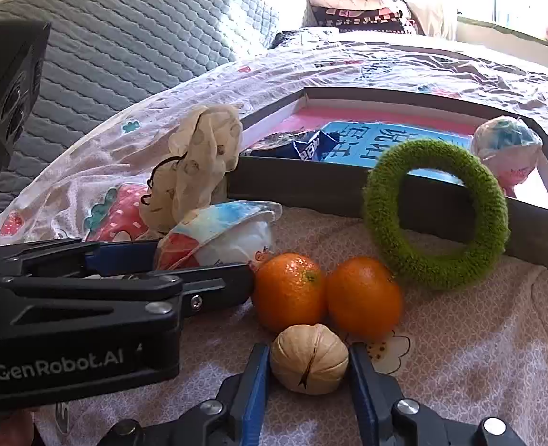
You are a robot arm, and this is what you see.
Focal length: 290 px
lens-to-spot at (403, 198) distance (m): 0.152
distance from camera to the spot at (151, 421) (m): 0.103
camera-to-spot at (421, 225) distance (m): 0.155
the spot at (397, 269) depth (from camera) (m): 0.121
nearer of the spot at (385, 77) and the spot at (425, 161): spot at (425, 161)
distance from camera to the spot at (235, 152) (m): 0.166
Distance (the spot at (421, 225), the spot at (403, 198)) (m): 0.020
